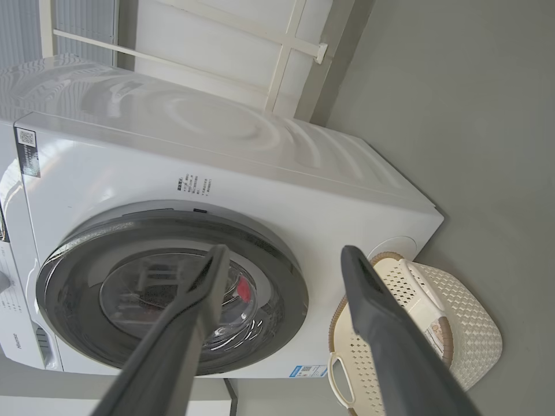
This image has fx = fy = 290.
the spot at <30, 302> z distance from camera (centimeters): 52
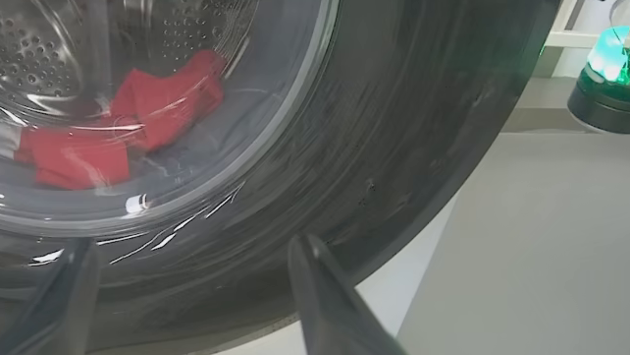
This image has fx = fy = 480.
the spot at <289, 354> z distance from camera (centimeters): 46
